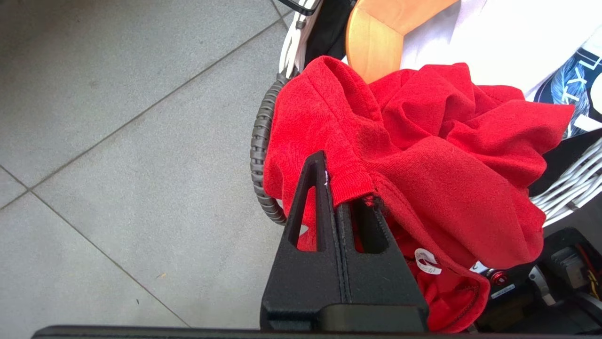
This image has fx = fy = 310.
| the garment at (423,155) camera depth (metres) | 0.136 |
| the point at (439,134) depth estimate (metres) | 0.216 |
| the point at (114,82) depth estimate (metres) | 0.530 |
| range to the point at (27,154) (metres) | 0.571 |
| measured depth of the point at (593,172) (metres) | 0.309 |
